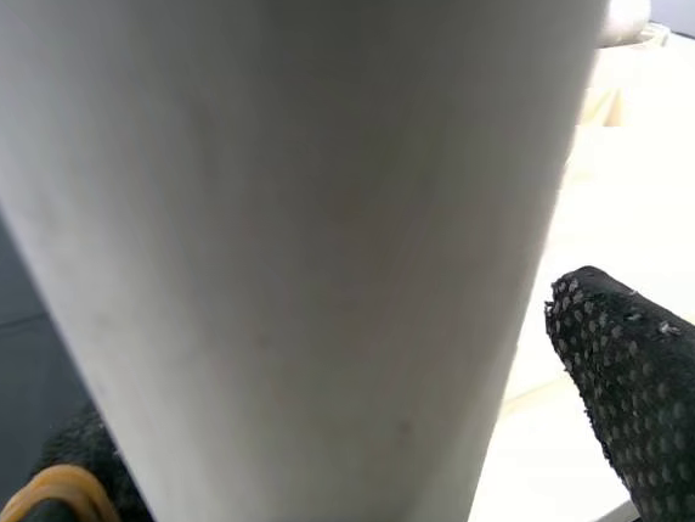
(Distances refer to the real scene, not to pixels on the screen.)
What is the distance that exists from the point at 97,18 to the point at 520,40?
33mm

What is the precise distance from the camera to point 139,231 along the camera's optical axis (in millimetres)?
44

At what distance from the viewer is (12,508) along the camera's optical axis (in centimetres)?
5.6

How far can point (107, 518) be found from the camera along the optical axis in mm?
60

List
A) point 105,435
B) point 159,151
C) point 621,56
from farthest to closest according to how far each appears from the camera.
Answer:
point 621,56
point 105,435
point 159,151

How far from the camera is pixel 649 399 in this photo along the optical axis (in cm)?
6.7

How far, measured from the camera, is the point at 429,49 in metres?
0.039

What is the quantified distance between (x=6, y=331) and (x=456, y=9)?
20.5 cm

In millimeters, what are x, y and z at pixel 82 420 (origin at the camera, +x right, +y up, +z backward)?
(-35, -21, -66)

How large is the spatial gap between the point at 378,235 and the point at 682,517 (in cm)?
5.4

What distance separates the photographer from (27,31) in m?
0.037

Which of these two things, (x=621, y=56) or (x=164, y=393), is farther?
(x=621, y=56)

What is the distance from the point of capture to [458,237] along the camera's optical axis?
4.9 centimetres

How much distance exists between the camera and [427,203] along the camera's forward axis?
0.149ft

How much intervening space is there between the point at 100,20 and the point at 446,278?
0.037 metres

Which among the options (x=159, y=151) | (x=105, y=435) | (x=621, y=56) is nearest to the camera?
(x=159, y=151)

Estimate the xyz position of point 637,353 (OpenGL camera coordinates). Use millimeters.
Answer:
(42, -14, -71)

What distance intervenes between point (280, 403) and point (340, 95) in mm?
33

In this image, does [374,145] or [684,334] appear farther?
[684,334]

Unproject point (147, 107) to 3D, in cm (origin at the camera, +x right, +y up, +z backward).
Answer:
(-1.6, 1.2, -3.9)

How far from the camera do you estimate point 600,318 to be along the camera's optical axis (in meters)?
0.079
